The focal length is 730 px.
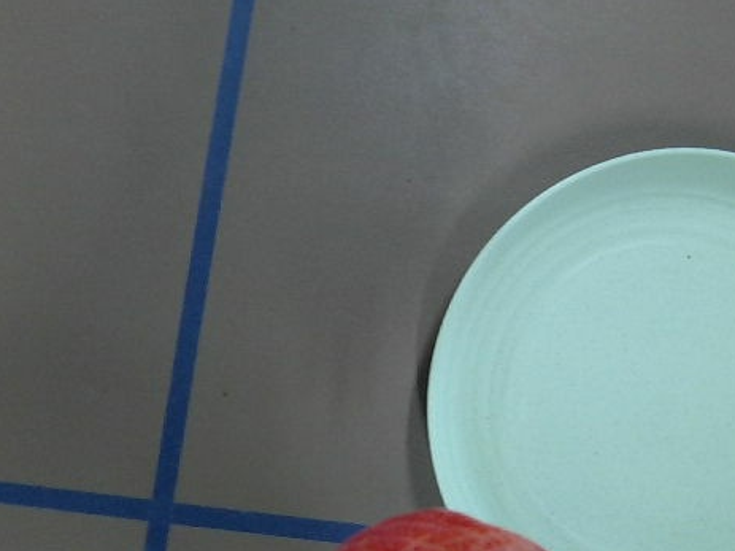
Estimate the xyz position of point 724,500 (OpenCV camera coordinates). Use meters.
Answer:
(0.172, 0.108, 0.345)

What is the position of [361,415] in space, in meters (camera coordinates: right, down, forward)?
(-0.003, 0.067, 0.346)

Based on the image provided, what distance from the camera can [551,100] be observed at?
0.36 meters

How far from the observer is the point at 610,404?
1.132ft

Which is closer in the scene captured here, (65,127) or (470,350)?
(470,350)

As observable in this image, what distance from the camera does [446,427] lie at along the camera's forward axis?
323 mm

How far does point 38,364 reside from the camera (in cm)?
34.2

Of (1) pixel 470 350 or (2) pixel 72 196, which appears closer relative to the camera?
(1) pixel 470 350

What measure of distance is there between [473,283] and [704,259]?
117mm

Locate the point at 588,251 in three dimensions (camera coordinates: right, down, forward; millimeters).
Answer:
(104, -11, 344)

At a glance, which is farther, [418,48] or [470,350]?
[418,48]

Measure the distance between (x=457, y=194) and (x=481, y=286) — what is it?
52 mm

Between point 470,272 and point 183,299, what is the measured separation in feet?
0.44

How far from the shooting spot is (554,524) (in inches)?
13.24

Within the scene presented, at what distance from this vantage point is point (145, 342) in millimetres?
345

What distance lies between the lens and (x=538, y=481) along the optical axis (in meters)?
0.34

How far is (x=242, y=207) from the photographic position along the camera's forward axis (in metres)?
0.35

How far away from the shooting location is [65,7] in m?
0.35

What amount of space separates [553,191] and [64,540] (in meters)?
0.28

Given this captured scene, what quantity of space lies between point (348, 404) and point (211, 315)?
7.7cm

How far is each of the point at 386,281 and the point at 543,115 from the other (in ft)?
0.37
